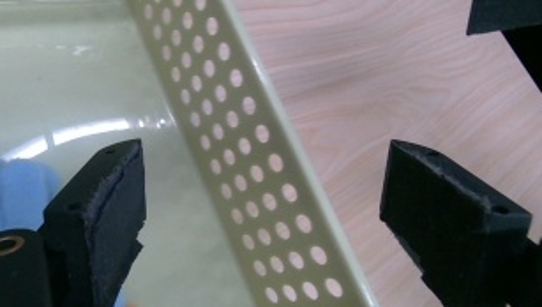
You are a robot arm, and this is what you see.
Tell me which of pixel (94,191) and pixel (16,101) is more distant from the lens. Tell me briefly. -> Probably pixel (16,101).
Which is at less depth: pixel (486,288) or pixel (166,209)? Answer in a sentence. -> Pixel (486,288) is in front.
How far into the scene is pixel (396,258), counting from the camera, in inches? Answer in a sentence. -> I'd estimate 11.7 inches.
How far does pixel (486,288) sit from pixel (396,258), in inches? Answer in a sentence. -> The distance is about 9.3 inches.
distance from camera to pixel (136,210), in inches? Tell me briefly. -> Around 3.5 inches.
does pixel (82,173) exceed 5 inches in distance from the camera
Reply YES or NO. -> NO
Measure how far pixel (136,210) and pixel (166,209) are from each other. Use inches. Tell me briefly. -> Around 4.9 inches, point to point.
